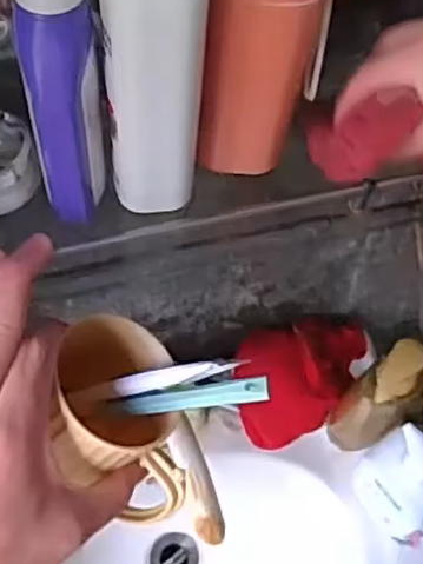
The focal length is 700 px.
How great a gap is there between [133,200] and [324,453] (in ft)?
1.759

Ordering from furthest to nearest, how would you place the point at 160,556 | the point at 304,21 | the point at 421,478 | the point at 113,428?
the point at 160,556 > the point at 421,478 > the point at 113,428 > the point at 304,21

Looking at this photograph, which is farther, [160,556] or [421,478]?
[160,556]

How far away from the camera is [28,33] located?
309 mm

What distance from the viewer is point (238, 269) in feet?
2.405

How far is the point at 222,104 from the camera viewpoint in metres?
0.396

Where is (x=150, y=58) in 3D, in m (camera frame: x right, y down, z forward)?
(-0.028, -0.103, 0.313)

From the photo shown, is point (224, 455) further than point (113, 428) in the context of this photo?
Yes

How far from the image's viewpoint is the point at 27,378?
36.3 cm

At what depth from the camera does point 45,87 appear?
0.326 meters

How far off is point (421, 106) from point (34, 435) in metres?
0.273

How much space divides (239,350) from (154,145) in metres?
0.510

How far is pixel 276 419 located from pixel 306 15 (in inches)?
22.68

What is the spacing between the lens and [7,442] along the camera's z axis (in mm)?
346

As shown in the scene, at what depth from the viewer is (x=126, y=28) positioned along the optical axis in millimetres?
302

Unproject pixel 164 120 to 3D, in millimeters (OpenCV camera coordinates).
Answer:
(-24, -83, 354)

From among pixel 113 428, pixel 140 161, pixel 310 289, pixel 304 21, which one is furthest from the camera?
pixel 310 289

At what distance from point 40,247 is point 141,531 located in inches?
24.51

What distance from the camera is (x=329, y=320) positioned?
2.881 feet

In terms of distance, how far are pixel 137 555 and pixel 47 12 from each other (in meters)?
0.755

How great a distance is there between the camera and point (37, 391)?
1.201 ft

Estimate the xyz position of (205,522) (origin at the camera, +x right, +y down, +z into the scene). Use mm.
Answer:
(-5, 191, 596)

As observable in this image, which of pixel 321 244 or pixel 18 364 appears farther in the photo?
pixel 321 244
